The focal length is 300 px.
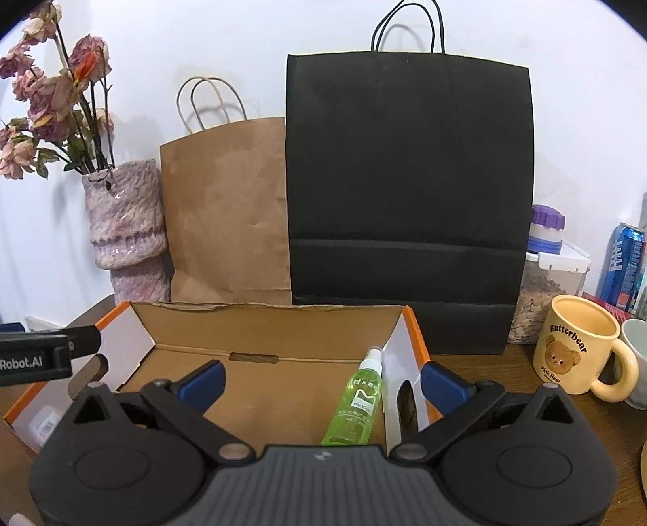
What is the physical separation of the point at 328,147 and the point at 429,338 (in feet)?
0.747

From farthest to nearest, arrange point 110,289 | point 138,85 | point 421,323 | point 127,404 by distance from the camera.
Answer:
point 110,289
point 138,85
point 421,323
point 127,404

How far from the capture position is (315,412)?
255mm

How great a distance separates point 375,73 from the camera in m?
0.228

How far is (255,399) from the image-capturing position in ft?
0.890

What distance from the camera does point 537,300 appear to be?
29.2 centimetres

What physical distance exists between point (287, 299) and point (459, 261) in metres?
0.209

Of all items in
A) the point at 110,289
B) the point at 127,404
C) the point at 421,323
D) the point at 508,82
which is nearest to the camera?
the point at 127,404

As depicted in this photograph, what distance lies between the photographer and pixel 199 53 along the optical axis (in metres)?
0.319

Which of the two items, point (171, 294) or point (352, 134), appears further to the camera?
point (171, 294)

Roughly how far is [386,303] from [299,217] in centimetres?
12.7

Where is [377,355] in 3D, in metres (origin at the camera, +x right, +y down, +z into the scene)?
(0.052, 0.063, 0.292)

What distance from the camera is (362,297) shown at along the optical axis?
319mm

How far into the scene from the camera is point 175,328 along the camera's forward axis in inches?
12.86

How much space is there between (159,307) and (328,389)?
0.214 meters

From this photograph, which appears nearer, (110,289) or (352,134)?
(352,134)

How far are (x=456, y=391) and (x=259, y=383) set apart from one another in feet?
0.764

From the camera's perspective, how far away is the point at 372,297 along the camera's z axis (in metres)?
0.316

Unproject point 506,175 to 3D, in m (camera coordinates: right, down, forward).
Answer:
(0.176, -0.113, 0.236)

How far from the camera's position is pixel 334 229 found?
0.973ft

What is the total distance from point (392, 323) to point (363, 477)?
0.826ft

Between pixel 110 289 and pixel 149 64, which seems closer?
pixel 149 64

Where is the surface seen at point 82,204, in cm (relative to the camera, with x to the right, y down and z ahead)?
(-52.6, -18.9, 47.2)
